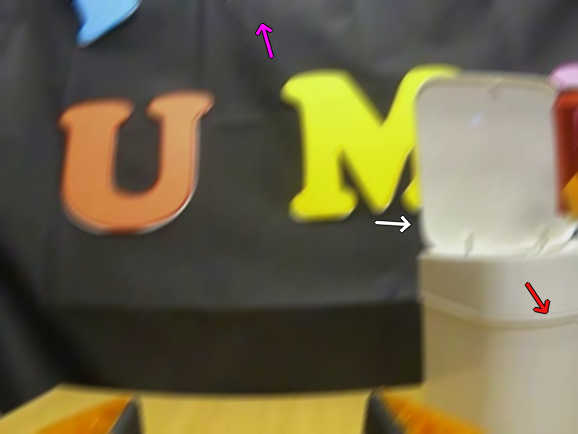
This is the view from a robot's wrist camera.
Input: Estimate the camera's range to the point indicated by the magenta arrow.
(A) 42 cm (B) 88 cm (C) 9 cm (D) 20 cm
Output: B
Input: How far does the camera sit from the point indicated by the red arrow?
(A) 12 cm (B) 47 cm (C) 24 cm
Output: C
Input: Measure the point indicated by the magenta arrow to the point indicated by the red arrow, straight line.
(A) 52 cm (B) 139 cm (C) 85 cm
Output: C
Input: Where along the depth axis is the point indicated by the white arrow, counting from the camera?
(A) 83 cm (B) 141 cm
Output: A
